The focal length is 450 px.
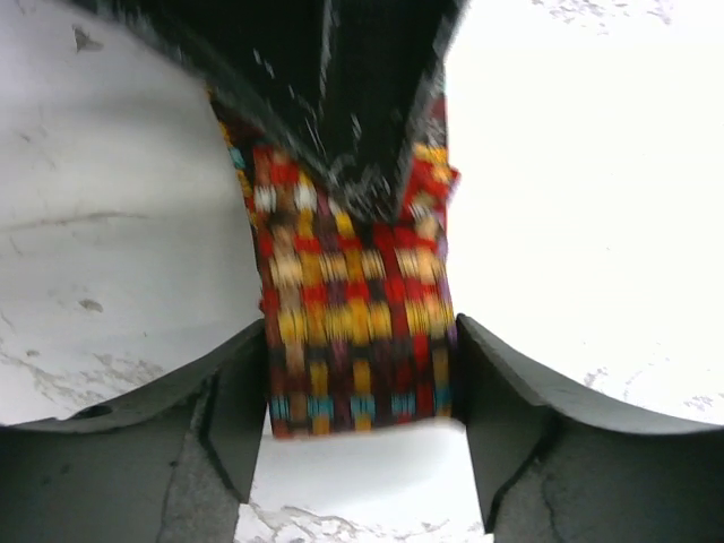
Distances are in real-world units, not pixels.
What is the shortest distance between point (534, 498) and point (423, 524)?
0.133 metres

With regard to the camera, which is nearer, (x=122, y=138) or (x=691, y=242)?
(x=122, y=138)

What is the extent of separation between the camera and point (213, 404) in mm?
91

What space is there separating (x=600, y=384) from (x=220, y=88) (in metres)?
0.179

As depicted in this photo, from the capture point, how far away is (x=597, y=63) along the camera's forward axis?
0.152m

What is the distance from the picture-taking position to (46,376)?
0.517 ft

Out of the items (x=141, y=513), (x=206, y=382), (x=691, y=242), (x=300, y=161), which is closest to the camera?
(x=141, y=513)

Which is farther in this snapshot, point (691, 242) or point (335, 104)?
point (691, 242)

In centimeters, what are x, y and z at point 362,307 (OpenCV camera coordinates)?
(-0.2, 0.9, 12.1)

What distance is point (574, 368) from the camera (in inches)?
7.14

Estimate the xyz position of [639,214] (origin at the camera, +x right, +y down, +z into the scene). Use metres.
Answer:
(0.103, -0.022, 0.168)

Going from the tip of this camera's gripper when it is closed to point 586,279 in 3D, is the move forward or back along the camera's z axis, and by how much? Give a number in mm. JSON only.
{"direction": "forward", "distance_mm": 23}

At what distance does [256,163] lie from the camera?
127 mm

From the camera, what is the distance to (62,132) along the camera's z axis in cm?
13.9

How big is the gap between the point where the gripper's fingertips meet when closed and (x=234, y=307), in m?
0.048

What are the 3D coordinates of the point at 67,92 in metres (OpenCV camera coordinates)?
(-0.093, -0.056, 0.136)

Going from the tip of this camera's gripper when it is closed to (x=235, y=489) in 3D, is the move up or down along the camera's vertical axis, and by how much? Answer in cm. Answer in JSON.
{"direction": "down", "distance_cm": 3.3}

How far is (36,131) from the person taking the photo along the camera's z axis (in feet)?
0.452

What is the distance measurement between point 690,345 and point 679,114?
94 mm

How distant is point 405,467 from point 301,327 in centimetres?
9.9

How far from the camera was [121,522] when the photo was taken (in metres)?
0.062

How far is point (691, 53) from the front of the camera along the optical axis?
0.507ft

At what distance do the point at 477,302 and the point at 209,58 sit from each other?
122 mm

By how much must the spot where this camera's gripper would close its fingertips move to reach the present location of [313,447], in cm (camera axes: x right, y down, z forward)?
(-2.0, 5.1, 2.8)

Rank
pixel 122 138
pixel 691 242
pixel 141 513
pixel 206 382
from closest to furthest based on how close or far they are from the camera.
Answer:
1. pixel 141 513
2. pixel 206 382
3. pixel 122 138
4. pixel 691 242

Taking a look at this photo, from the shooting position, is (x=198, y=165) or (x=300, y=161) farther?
(x=198, y=165)

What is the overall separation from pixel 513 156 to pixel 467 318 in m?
0.061
